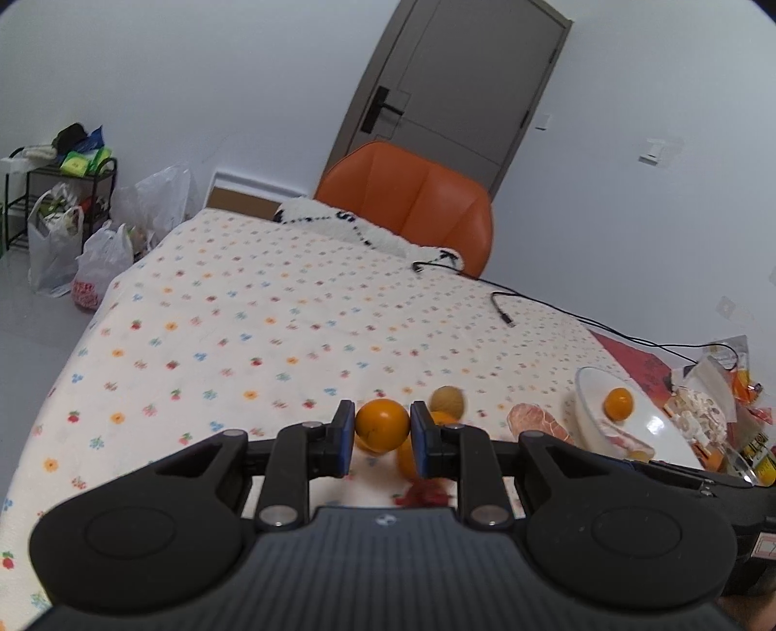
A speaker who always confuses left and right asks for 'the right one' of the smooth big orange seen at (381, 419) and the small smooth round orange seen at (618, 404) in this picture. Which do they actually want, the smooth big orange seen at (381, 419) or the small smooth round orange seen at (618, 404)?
The smooth big orange

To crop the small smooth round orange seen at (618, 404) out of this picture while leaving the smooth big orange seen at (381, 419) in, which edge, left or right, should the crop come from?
Right

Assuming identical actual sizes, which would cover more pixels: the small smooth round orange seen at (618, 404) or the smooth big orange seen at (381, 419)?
The smooth big orange

